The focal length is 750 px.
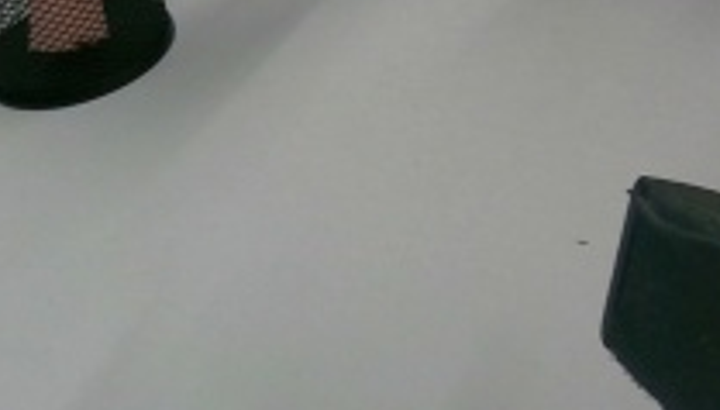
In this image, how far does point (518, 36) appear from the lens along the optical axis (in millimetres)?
285

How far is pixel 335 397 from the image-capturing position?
0.171 m

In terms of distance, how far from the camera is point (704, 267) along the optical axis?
0.271 feet

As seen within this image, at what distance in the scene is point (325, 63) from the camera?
283 millimetres

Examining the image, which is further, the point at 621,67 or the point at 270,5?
the point at 270,5

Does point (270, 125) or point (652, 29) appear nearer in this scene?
point (270, 125)

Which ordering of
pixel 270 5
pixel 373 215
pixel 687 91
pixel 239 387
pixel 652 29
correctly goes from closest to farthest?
1. pixel 239 387
2. pixel 373 215
3. pixel 687 91
4. pixel 652 29
5. pixel 270 5

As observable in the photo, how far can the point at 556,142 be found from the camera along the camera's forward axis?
0.237m

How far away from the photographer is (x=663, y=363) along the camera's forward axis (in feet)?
0.294

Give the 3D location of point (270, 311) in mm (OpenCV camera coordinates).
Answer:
(-24, 28, 192)

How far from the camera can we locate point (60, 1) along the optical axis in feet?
0.836

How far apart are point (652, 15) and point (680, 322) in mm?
227

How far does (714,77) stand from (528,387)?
137mm

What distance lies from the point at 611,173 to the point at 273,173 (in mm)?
97

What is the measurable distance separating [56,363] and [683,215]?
0.153 meters

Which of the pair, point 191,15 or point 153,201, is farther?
point 191,15

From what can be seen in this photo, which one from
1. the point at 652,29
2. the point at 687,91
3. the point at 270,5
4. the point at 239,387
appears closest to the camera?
the point at 239,387

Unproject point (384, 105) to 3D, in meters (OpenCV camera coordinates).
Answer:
(0.007, -0.034, 0.260)

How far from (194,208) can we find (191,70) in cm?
8.4

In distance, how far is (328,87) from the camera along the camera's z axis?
271mm

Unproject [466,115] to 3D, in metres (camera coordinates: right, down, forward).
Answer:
(0.033, -0.028, 0.252)

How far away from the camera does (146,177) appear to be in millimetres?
240

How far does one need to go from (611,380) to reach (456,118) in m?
0.106
